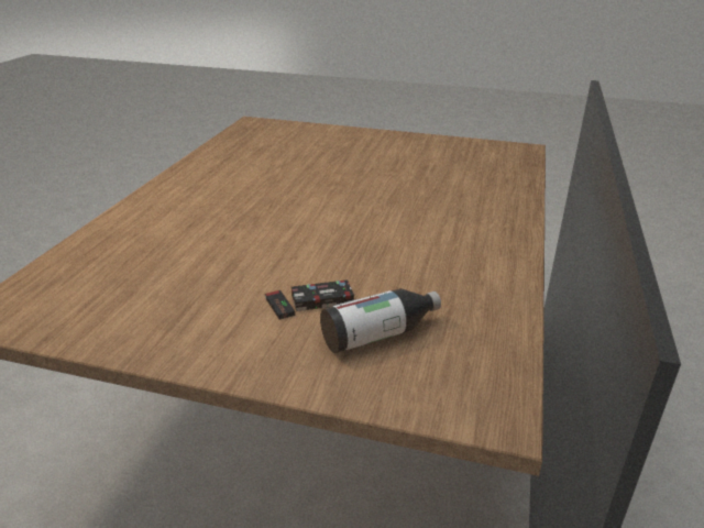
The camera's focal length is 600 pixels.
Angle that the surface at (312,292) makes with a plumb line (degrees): 90°
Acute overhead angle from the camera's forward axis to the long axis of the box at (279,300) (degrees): 26°
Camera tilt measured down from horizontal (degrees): 31°
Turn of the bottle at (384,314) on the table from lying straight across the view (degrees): 26°
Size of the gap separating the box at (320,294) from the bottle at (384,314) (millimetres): 58mm
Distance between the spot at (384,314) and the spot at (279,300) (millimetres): 201mm
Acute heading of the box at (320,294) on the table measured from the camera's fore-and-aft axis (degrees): 76°
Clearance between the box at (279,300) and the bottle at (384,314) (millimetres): 73mm
